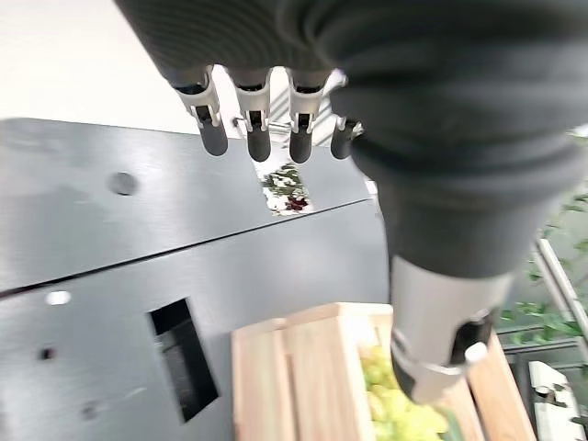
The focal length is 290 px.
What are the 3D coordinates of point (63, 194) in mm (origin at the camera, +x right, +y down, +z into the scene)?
(-195, -35, 238)

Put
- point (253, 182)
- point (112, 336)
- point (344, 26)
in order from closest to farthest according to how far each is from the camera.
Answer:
point (344, 26), point (112, 336), point (253, 182)

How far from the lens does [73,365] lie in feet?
0.680

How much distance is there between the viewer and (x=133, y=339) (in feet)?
0.785

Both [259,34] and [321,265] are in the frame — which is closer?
[259,34]

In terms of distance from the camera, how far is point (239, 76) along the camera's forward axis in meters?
0.118

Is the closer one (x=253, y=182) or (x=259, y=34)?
(x=259, y=34)

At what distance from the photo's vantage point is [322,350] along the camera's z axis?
0.220 m

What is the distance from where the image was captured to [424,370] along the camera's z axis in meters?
0.098

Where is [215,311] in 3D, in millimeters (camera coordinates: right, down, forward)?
(-87, 77, 296)

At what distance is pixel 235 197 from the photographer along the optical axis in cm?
37.2

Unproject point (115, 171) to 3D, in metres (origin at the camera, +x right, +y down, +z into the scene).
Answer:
(-0.175, -0.062, 0.272)

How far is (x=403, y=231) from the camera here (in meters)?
0.071

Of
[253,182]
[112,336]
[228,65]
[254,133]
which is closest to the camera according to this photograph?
[228,65]

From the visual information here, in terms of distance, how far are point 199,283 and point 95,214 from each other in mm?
110

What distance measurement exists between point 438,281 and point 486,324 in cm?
2.2

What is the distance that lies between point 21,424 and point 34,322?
63mm

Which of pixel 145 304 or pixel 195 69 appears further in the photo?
pixel 145 304

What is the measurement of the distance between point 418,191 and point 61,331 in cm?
25.9

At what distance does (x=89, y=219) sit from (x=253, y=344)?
18.2 cm

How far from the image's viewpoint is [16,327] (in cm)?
19.2

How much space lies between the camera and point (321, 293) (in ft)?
1.390

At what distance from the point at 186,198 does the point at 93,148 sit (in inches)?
3.62
